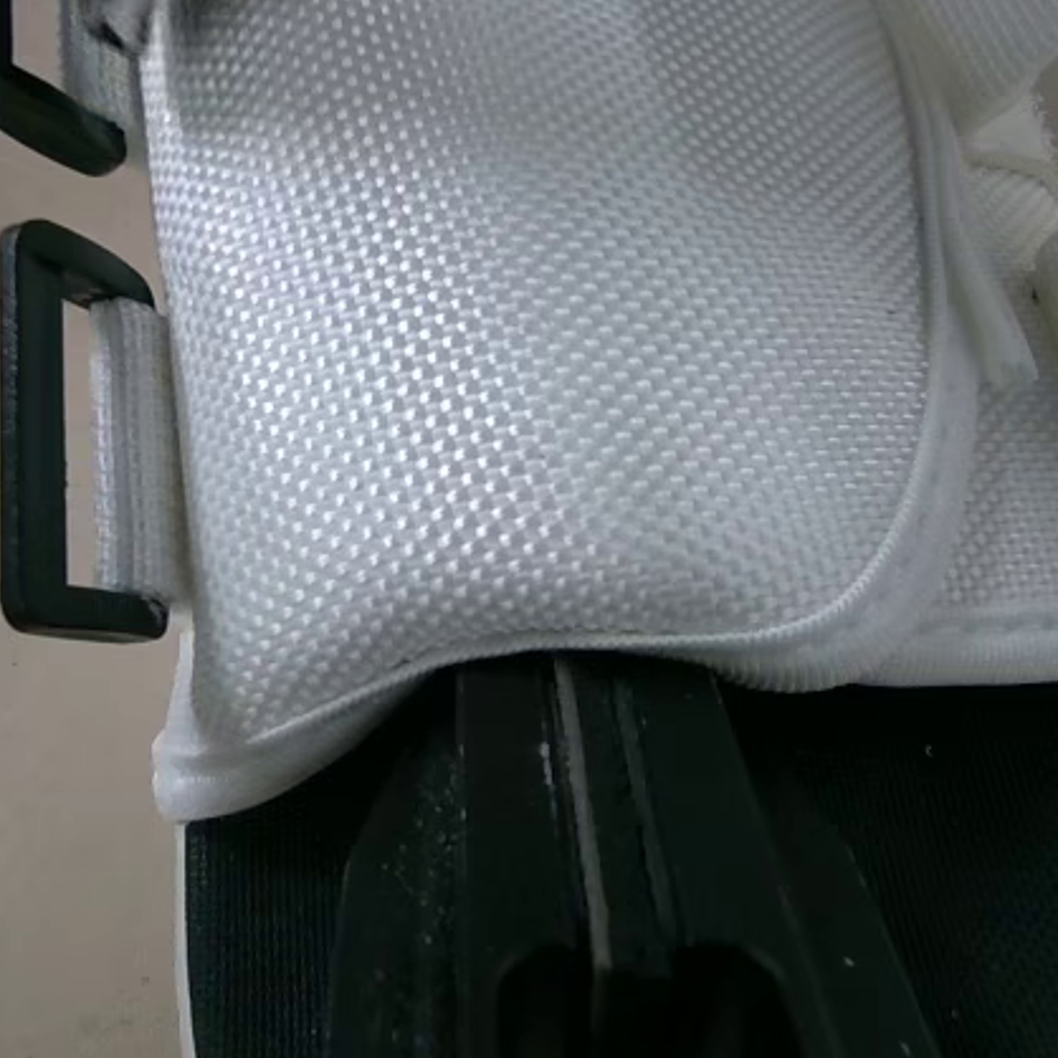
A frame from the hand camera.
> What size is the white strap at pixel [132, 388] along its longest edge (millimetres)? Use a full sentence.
The overall length of the white strap at pixel [132, 388] works out to 26 millimetres.
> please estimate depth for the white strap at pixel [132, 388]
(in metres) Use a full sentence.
Looking through the camera, the white strap at pixel [132, 388] is about 0.084 metres away.
